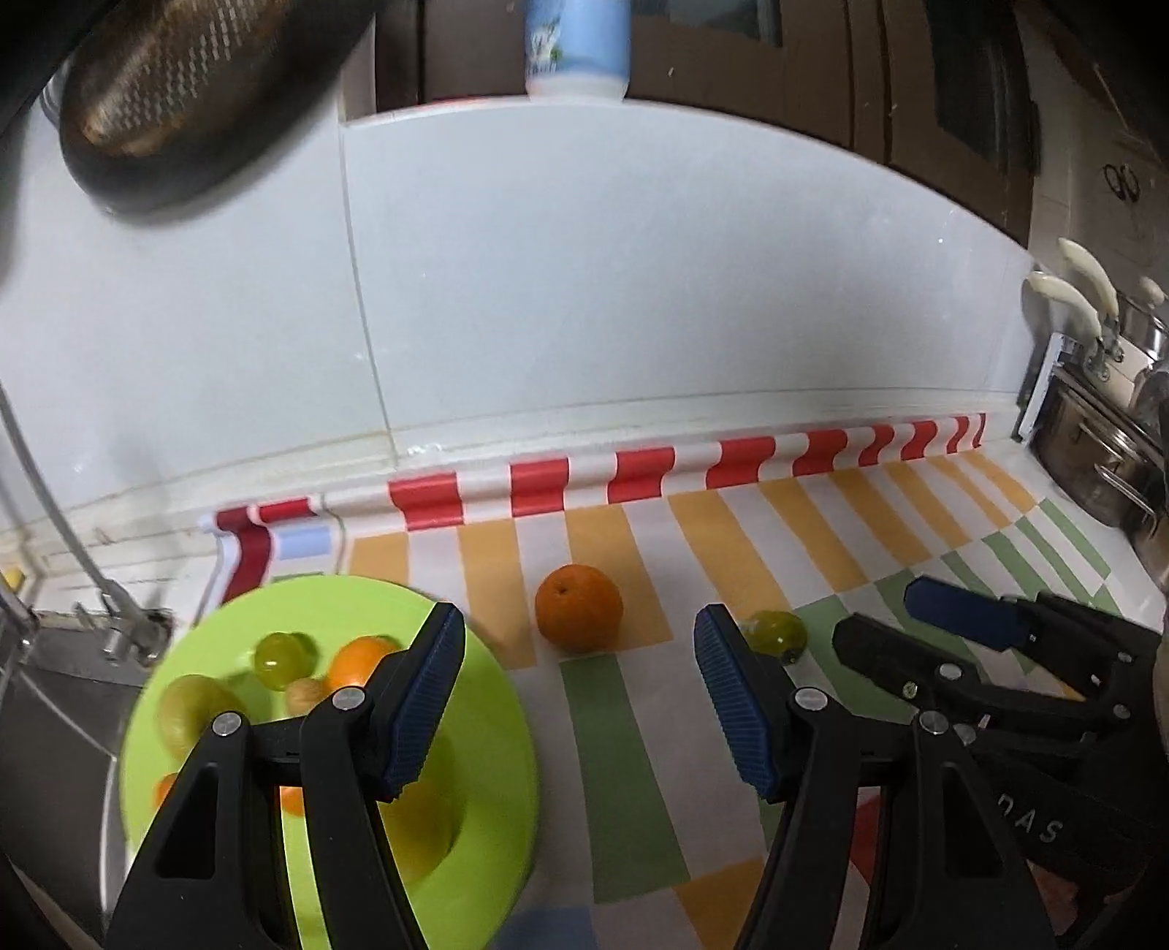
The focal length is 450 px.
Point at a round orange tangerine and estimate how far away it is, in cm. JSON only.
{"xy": [579, 609], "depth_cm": 19.4}
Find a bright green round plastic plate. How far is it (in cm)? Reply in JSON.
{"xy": [483, 766], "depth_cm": 14.9}
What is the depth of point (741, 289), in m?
0.244
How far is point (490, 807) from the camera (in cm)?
13.5
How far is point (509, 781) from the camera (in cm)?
14.2
